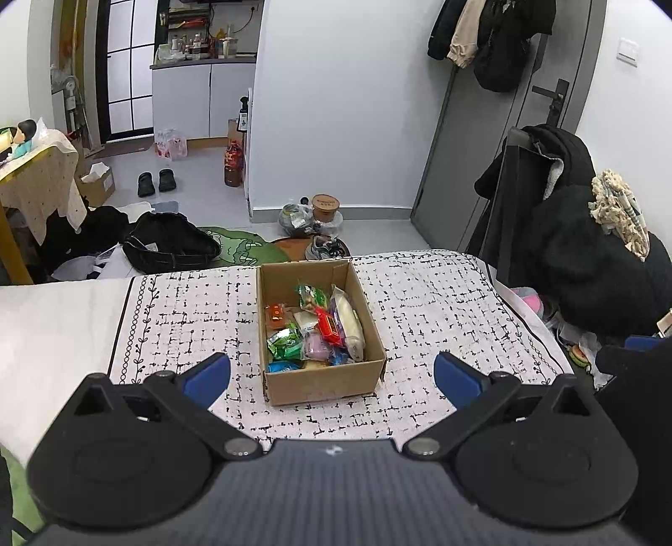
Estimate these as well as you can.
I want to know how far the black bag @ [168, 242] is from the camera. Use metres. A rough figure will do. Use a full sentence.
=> Looking through the camera, the black bag @ [168, 242] is about 1.06 metres away.
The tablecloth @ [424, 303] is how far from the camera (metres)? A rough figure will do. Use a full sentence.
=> From the lens, the tablecloth @ [424, 303] is about 0.60 metres away.
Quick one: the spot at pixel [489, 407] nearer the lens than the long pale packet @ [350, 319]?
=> yes
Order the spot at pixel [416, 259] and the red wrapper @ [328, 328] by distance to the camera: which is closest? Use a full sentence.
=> Between the spot at pixel [416, 259] and the red wrapper @ [328, 328], the lens is nearest to the red wrapper @ [328, 328].
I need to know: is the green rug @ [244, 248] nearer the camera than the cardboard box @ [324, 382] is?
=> no
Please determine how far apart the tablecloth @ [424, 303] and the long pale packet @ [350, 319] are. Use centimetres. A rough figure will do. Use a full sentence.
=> The segment joining the tablecloth @ [424, 303] and the long pale packet @ [350, 319] has a length of 20 centimetres.
